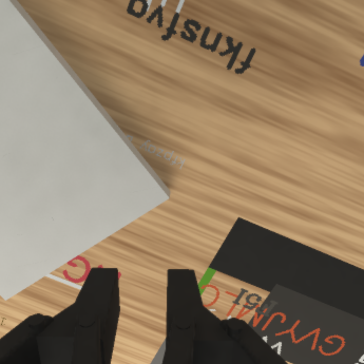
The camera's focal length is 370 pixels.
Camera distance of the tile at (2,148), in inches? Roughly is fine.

About 6 inches.

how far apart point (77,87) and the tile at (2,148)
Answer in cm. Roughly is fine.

About 4 centimetres.

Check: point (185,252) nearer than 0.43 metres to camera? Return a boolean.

True

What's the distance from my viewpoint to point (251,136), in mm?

About 152 millimetres.

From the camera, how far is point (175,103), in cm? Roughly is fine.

About 15 centimetres.

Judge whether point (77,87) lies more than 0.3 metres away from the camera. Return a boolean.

False

